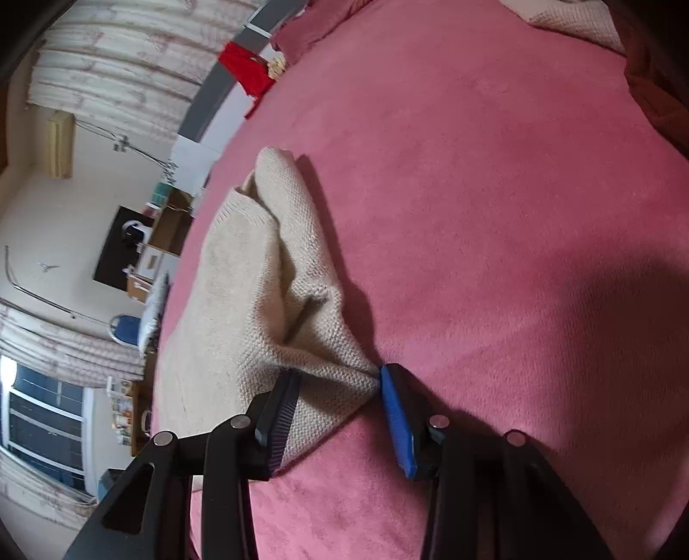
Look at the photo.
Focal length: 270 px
Range to the point at (181, 442)?
About 7 centimetres

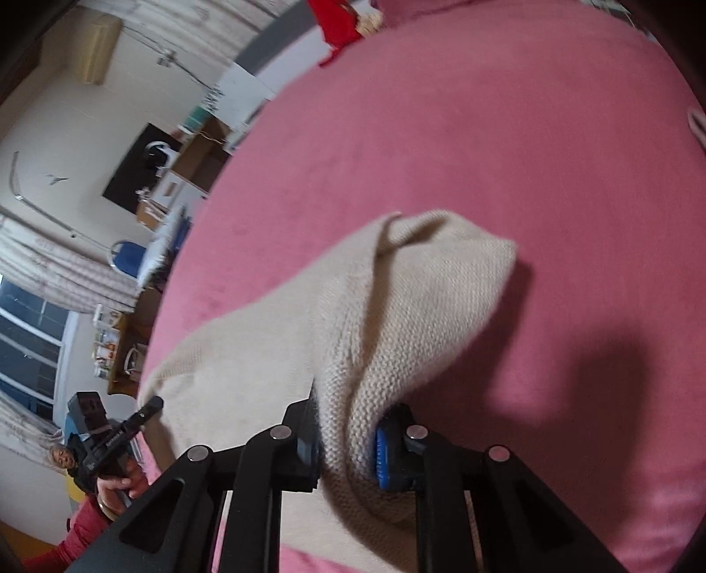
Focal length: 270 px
Range to the point at (410, 278)?
About 13 centimetres

